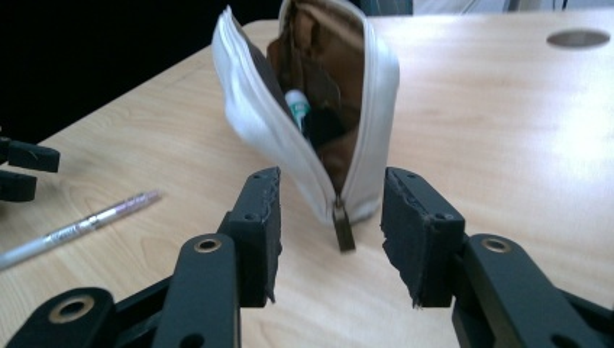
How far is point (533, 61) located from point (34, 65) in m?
1.012

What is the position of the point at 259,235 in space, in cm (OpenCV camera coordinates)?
(-1.0, 1.4, 7.2)

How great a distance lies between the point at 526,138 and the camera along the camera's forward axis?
230mm

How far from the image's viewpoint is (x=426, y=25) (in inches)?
17.14

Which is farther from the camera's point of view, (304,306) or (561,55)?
(561,55)

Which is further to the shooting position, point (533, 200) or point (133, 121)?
point (133, 121)

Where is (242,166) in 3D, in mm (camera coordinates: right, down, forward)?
(-57, -7, 282)

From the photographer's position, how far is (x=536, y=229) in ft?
0.574

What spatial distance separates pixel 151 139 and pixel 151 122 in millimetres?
48

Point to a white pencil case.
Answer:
[304, 109]

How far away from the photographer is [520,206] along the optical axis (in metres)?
0.188

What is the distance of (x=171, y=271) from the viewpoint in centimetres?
21.1

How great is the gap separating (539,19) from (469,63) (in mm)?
129

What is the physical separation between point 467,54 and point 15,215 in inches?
19.55

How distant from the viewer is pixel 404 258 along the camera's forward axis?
3.28 inches

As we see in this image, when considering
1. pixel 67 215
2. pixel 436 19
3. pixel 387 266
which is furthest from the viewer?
pixel 436 19

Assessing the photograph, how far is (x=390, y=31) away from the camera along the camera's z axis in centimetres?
44.7

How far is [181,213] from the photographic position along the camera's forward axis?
253 millimetres
